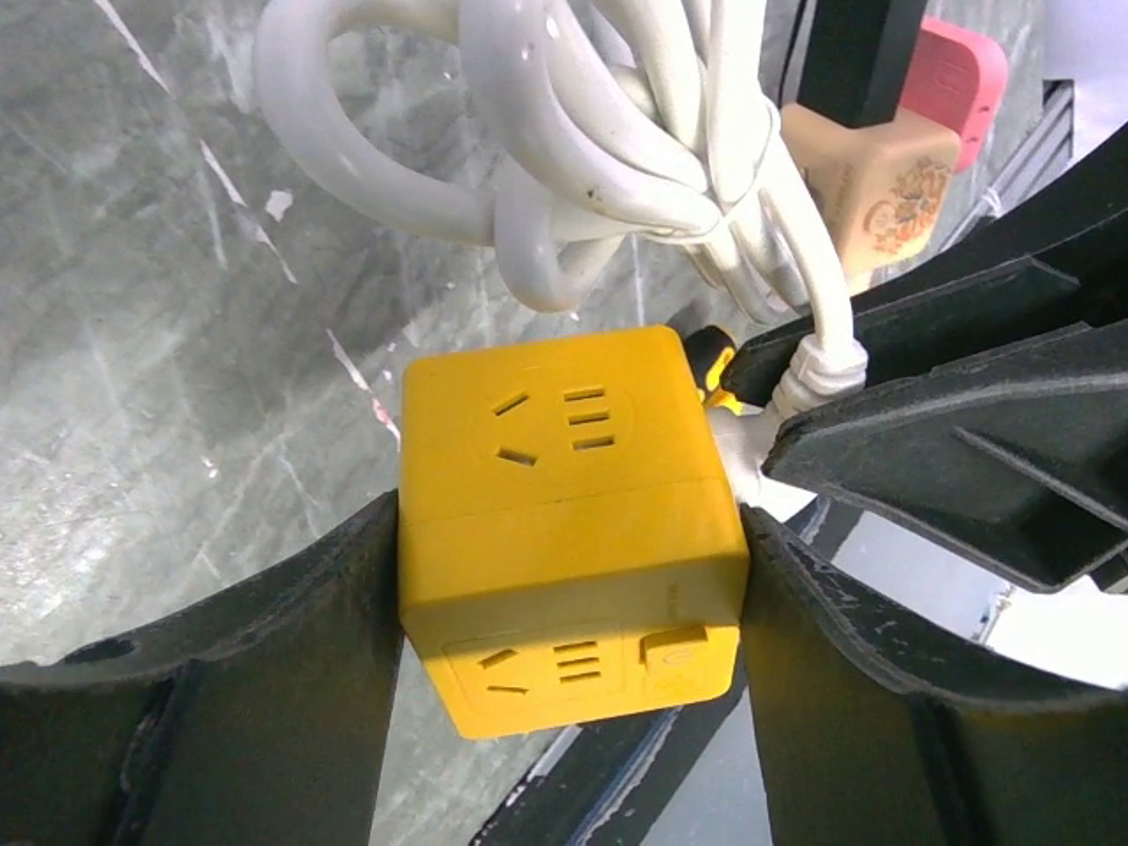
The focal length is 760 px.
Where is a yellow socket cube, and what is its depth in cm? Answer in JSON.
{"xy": [573, 550], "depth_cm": 12.4}
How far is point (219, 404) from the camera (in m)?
0.21
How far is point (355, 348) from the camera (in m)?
0.23
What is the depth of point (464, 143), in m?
0.24
